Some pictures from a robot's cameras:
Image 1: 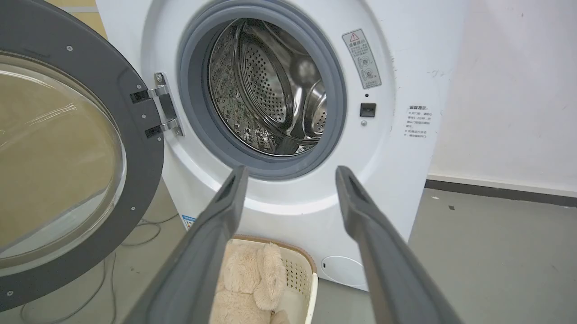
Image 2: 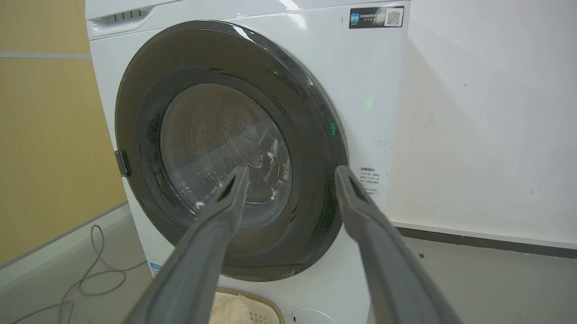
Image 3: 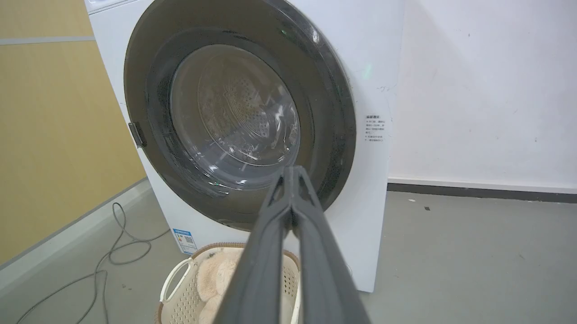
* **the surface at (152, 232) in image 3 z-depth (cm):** 91.2
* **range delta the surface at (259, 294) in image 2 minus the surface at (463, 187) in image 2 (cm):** -24.9
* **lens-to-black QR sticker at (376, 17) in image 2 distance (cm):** 28.3
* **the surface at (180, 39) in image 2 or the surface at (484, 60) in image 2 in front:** surface at (180, 39) in image 2
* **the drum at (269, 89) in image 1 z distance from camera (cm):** 75.4
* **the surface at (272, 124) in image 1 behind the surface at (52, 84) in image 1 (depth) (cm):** 50.9
